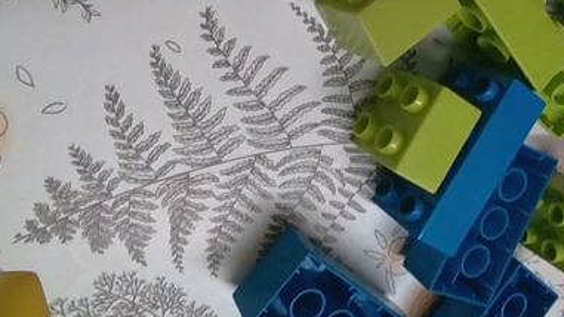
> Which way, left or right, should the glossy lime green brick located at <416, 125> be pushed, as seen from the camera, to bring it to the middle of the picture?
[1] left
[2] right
[1] left
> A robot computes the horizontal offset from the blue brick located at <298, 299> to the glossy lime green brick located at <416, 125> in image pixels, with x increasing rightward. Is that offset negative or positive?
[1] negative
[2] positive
[2] positive
